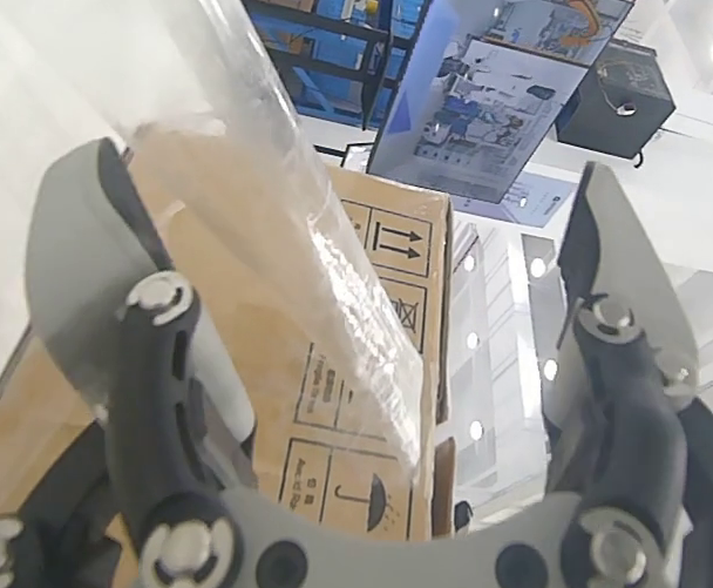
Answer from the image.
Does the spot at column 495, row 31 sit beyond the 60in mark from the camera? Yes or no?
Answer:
yes
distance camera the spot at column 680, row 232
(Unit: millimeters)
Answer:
It's about 3832mm away.
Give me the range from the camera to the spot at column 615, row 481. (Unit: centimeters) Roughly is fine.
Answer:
7cm or so.
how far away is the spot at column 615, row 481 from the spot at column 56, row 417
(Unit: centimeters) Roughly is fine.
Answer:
It's about 19cm.
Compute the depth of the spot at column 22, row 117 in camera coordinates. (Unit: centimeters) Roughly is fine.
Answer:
It's roughly 16cm from the lens.
